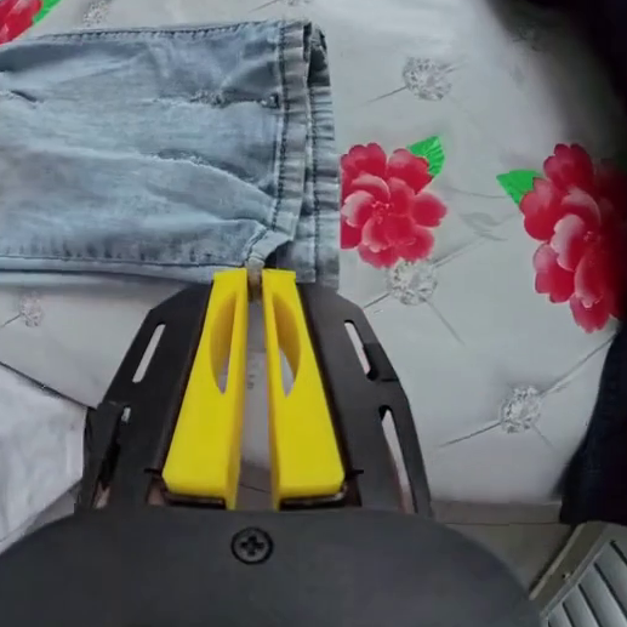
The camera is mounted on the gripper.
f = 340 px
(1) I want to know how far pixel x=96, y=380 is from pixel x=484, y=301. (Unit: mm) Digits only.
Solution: 334
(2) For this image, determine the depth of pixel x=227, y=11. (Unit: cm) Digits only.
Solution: 22.0
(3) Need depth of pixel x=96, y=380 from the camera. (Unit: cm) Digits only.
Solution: 27.0
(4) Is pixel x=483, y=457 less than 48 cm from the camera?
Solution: yes
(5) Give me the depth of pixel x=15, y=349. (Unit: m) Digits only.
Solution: 0.268
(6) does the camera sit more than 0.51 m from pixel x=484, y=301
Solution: no
